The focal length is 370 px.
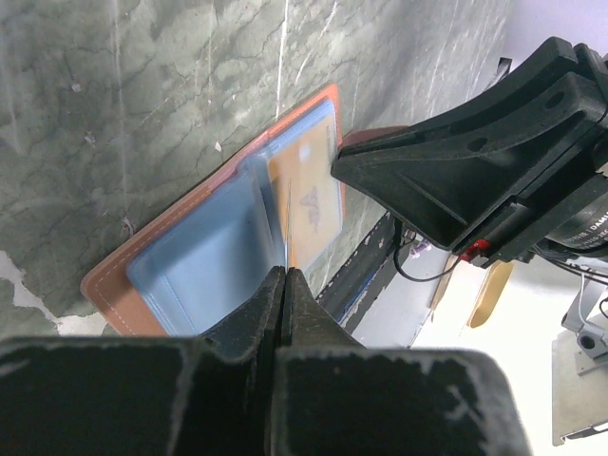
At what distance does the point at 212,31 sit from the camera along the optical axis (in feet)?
0.43

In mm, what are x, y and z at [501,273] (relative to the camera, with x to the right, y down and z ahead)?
(478, 103, 891)

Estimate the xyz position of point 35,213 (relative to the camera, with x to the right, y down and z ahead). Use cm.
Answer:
(-7.7, -0.5, 10.6)

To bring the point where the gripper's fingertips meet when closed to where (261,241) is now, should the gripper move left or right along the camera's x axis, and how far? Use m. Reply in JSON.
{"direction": "left", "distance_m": 0.022}

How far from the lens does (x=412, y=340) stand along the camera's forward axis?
2.716 ft

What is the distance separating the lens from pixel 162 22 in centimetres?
11.6

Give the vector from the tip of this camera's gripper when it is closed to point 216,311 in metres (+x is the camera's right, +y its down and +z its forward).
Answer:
(-0.043, 0.020, 0.028)

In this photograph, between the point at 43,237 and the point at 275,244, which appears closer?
the point at 43,237

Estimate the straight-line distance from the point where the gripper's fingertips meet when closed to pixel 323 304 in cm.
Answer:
16.7

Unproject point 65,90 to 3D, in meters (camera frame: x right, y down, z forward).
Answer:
(-0.065, -0.038, 0.101)

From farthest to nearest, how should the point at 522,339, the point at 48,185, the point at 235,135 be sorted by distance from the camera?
the point at 522,339 > the point at 235,135 > the point at 48,185

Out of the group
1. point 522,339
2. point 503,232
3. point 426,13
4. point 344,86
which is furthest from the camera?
point 522,339

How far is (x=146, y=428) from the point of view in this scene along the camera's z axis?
0.03m

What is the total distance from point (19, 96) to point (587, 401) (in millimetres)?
852

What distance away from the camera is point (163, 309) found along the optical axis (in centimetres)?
15.0

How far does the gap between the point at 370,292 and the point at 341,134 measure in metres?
0.21

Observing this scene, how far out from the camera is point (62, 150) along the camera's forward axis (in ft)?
0.35

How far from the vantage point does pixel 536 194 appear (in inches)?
6.71

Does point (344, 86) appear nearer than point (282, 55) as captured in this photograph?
No

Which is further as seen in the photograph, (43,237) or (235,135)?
(235,135)

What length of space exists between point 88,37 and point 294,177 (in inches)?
4.33

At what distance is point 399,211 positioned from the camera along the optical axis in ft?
0.71

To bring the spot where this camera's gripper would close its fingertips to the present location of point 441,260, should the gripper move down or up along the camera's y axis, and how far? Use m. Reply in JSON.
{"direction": "down", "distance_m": 0.041}

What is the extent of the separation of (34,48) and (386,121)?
0.23m

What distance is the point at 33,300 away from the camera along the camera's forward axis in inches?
4.51

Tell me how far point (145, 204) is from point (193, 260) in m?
0.03

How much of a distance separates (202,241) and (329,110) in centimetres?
9.8
